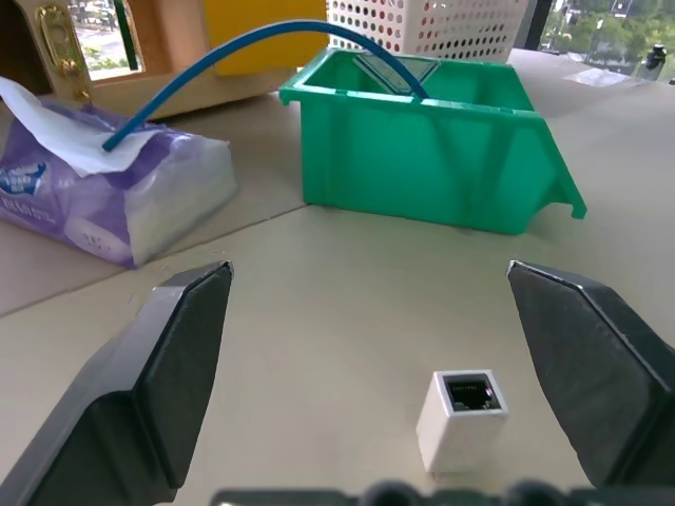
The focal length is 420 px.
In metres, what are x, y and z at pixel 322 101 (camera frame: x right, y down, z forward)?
(-0.010, -0.097, 0.266)

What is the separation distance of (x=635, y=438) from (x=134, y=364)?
76 millimetres

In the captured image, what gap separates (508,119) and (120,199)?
0.226m

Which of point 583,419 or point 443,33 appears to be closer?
point 583,419

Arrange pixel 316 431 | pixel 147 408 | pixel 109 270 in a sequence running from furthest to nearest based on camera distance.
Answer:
pixel 109 270
pixel 316 431
pixel 147 408

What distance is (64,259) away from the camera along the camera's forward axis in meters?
0.246

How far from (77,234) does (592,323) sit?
0.838 feet

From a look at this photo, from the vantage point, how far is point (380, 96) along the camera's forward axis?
10.26 inches

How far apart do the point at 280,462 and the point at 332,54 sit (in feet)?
1.024

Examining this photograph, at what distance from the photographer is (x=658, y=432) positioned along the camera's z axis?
61 millimetres

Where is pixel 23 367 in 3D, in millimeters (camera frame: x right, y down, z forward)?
(-143, 51, 189)

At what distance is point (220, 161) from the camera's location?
0.962 feet

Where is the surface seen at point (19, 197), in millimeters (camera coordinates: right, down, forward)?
(-184, -33, 239)

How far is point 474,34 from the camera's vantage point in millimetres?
538

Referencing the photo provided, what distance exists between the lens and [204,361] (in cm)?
8.1

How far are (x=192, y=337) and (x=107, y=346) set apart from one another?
0.014 meters

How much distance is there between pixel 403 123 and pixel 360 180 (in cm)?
5.0

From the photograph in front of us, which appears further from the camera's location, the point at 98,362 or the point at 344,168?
the point at 344,168

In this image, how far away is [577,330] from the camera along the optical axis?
7.7 cm

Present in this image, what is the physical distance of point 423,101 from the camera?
0.256 metres

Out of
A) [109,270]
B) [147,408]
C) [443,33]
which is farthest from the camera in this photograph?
[443,33]

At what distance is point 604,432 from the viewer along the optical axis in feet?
0.225
